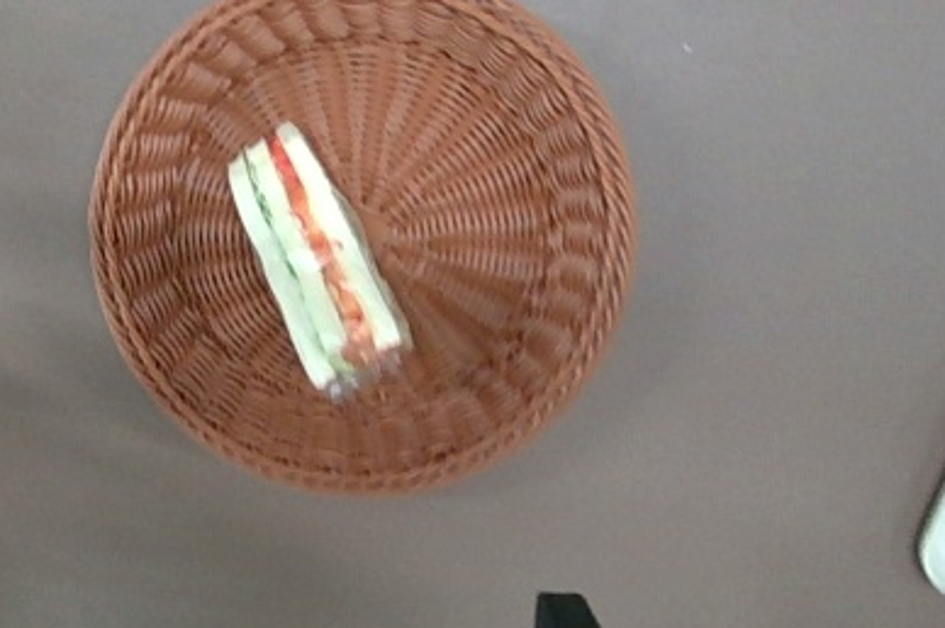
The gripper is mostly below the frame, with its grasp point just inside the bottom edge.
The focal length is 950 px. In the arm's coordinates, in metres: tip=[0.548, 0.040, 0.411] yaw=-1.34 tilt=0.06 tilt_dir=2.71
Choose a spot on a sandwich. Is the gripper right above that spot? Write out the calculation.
Sandwich: at (317, 256)
Where the gripper would land: (330, 277)
Gap right in the image ≈ -0.006 m
Gap up in the image ≈ 0.009 m
Image right, in the arm's axes = (cos(yaw), sin(yaw)) = (cos(-1.34), sin(-1.34)) = (0.229, -0.973)
Image up, in the arm's axes = (-sin(yaw), cos(yaw)) = (0.973, 0.229)
Move = gap right × image right + gap up × image up = -0.006 × (0.229, -0.973) + 0.009 × (0.973, 0.229) = (0.007, 0.008) m
Goal = tip + move = (0.548, 0.040) + (0.007, 0.008) = (0.555, 0.048) m
Distance to move = √(0.007² + 0.008²) = 0.011 m
Lined up (within 0.02 m)? 0.011 < 0.02, so yes
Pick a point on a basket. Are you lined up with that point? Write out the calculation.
Basket: at (524, 195)
Where the gripper would land: (330, 277)
Gap right in the image ≈ 0.109 m
Gap up in the image ≈ 0.031 m
Image right, in the arm's axes = (cos(yaw), sin(yaw)) = (cos(-1.34), sin(-1.34)) = (0.229, -0.973)
Image up, in the arm's axes = (-sin(yaw), cos(yaw)) = (0.973, 0.229)
Move = gap right × image right + gap up × image up = 0.109 × (0.229, -0.973) + 0.031 × (0.973, 0.229) = (0.055, -0.099) m
Goal = tip + move = (0.548, 0.040) + (0.055, -0.099) = (0.603, -0.059) m
Distance to move = √(0.055² + (-0.099)²) = 0.113 m
Lined up (within 0.02 m)? 0.113 ≥ 0.02, so no
